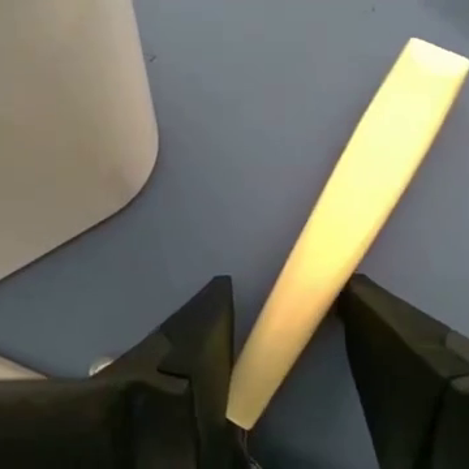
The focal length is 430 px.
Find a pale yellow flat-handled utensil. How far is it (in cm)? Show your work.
Position in the image: (340, 223)
Opposite edges: (230, 421), (442, 50)
Apparent size = √((442 − 230)² + (421 − 50)²) = 427 px
Actual size ≈ 9.6 cm
Distance from the camera = focal length × actual size / apparent size = 430 × 9.6 / 427 = 9.7 cm
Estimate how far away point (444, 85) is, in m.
0.094
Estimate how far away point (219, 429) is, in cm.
9.0
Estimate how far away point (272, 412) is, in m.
0.095
